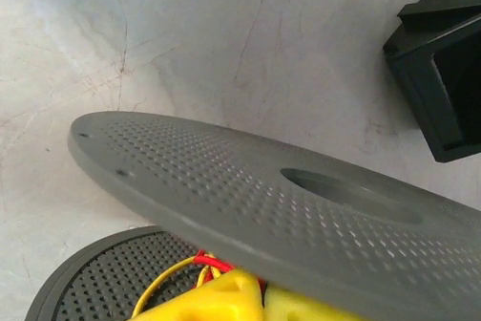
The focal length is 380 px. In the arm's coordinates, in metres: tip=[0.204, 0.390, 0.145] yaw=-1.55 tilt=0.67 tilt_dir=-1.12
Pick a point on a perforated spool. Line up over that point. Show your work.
Perforated spool: at (360, 241)
Going straight down, the gripper lands at: (113, 172)
Offset right in the picture ≈ 0.007 m
Offset up in the picture ≈ 0.019 m (measured in the arm's xy plane; from this camera angle, the point appears below the landing spot)
Picture right, in the arm's axes = (cos(yaw), sin(yaw)) = (cos(-1.55), sin(-1.55)) = (0.021, -1.000)
Picture up, in the arm's axes = (-sin(yaw), cos(yaw)) = (1.000, 0.021)
Move = offset right × picture right + offset up × picture up = 0.007 × (0.021, -1.000) + 0.019 × (1.000, 0.021) = (0.019, -0.007) m
Goal = tip + move = (0.204, 0.390) + (0.019, -0.007) = (0.223, 0.383) m
Distance to move = √(0.019² + (-0.007)²) = 0.02025 m
Already lined up (within 0.02 m)? 0.02025 ≥ 0.02, so no
